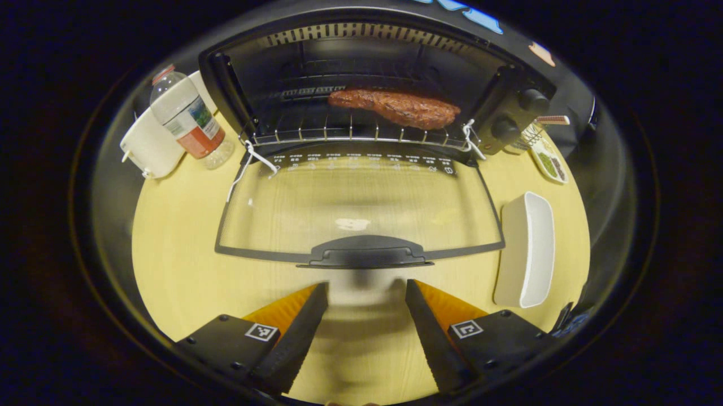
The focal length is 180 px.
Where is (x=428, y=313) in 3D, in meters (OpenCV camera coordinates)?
(0.041, 0.075, 0.088)

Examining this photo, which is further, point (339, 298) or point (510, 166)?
point (510, 166)

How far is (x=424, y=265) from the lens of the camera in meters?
0.162

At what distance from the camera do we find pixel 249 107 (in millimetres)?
134

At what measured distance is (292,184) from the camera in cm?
18.6

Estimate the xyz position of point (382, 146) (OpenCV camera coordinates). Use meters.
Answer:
(0.025, -0.086, 0.212)

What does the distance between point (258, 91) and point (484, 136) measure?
9.81 inches

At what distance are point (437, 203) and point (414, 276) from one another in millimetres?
90

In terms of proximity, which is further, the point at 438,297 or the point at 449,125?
the point at 449,125

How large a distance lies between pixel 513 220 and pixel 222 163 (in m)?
0.398

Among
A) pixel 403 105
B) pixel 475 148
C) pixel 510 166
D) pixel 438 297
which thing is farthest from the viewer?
pixel 510 166

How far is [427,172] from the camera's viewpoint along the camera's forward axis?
0.200m

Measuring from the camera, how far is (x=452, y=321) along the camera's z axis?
0.240 feet

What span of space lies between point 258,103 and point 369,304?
25.4cm

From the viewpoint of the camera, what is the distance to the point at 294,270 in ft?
0.511

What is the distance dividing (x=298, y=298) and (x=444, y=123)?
21.3 centimetres

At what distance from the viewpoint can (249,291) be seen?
14.2 cm

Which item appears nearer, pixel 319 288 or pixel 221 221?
pixel 319 288

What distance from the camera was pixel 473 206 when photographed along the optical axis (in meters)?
0.187

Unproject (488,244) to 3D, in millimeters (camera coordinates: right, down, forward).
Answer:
(146, 48, 167)

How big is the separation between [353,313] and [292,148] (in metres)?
0.208

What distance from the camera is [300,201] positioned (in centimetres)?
18.0

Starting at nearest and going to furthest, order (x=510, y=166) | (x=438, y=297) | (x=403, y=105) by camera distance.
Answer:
(x=438, y=297), (x=403, y=105), (x=510, y=166)
